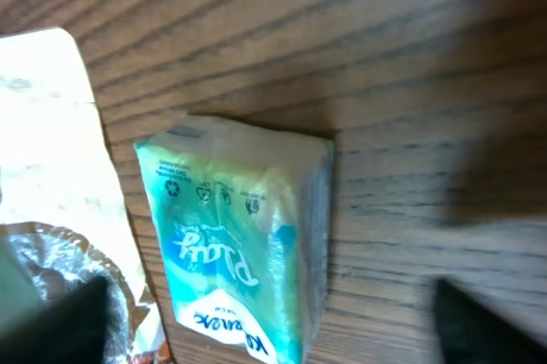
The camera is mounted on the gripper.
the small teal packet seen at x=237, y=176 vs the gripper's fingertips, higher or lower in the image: higher
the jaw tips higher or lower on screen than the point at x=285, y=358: higher
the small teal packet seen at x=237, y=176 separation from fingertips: 31 millimetres
